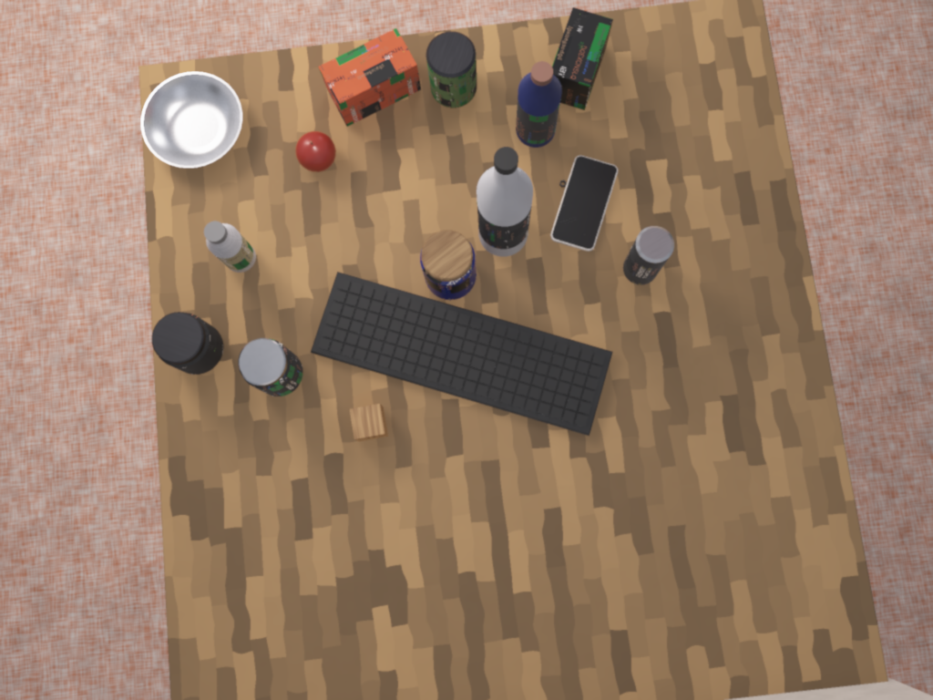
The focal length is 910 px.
What depth would a depth sensor at the camera report for the bowl at (191, 119)?
around 1.44 m

hey which is further back, pixel (49, 334) or the bottle at (538, 106)
pixel (49, 334)

Guess how far the phone at (584, 203) is from the lens.
around 1.40 m

Compute the norm of the vector from the bottle at (538, 106) to pixel (814, 571).
around 0.77 m

Calculate the distance from the phone at (584, 203) to the bowl at (191, 119).
around 0.64 m

What's the depth to pixel (774, 596)?
around 1.30 m

From where this photo was taken, how far away is pixel (814, 571)?
around 1.30 m

